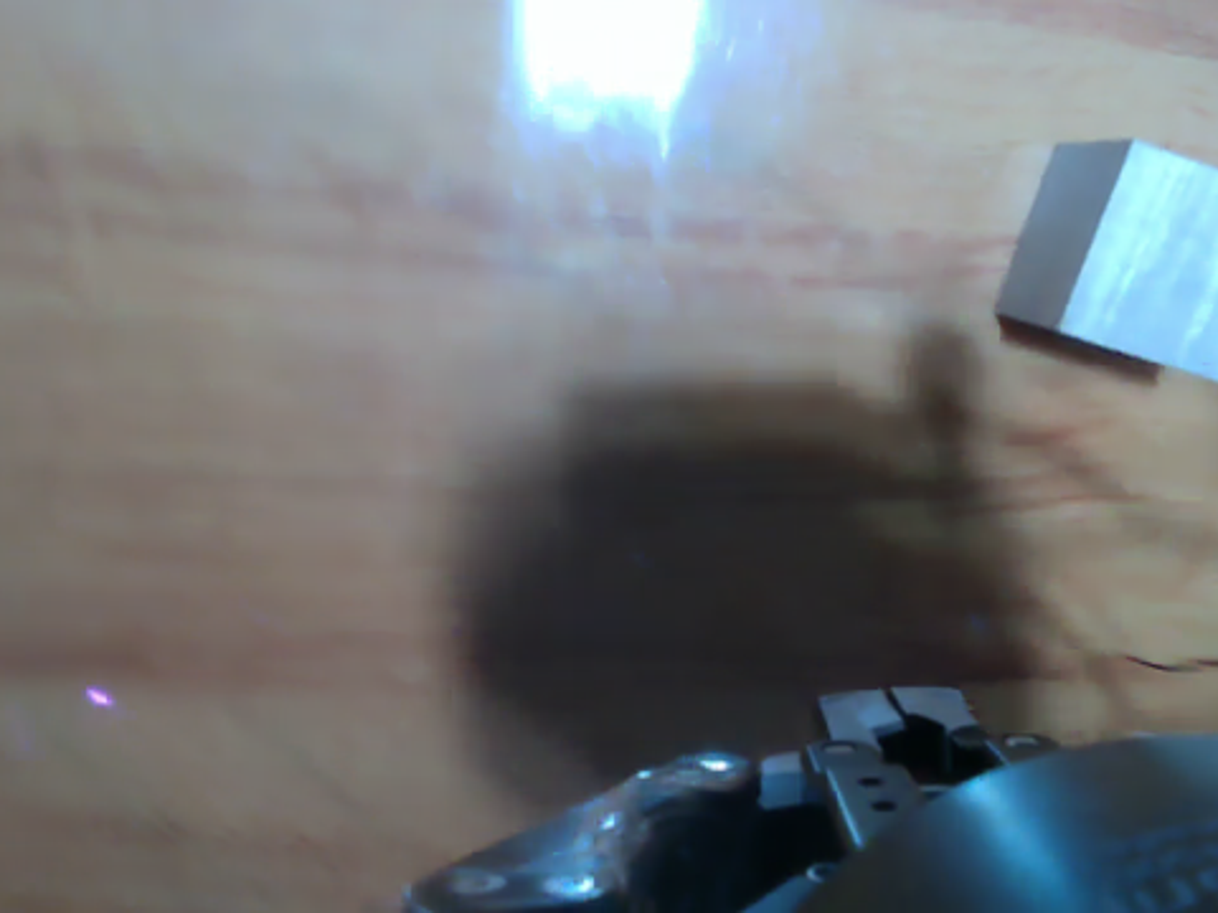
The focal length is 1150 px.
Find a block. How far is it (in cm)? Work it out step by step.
Position in the image: (1158, 237)
Edges: (1114, 350), (1184, 157)
Size in pixels = √((1184 - 1114)² + (350 - 157)²) = 205 px
Actual size ≈ 6.1 cm
Depth = focal length · actual size / size in pixels = 1150 · 6.1 / 205 = 34.2 cm
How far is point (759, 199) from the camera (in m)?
0.399
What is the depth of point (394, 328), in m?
0.402
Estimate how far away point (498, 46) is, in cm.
38.2
